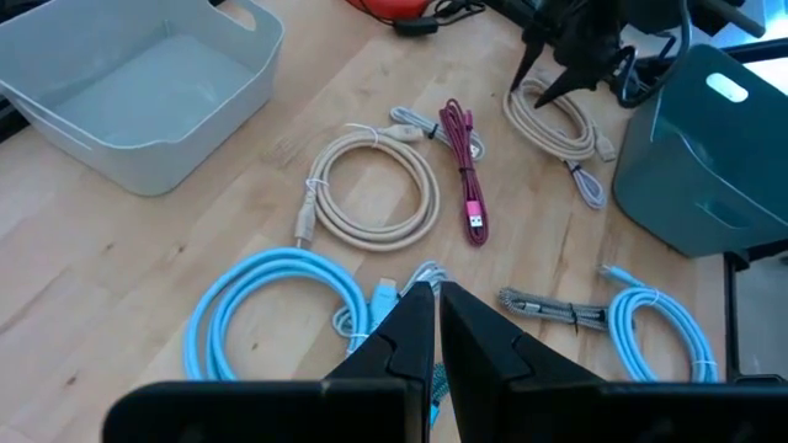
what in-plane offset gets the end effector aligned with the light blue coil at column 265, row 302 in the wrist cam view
Just 121mm to the left and 118mm down.
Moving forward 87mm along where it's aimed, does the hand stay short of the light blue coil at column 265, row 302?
yep
